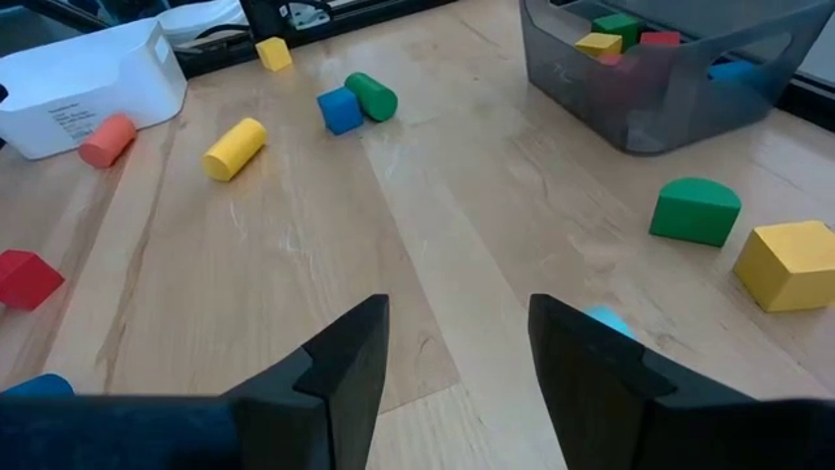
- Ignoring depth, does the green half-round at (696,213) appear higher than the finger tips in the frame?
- Yes.
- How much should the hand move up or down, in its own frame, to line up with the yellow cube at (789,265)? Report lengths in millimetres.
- Shift 22 mm down.
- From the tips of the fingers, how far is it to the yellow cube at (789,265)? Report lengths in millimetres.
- About 175 mm from the yellow cube at (789,265).
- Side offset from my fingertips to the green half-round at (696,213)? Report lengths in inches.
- 5.6 in right, more or less.
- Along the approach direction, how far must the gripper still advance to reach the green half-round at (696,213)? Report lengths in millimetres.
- About 124 mm, forward only.
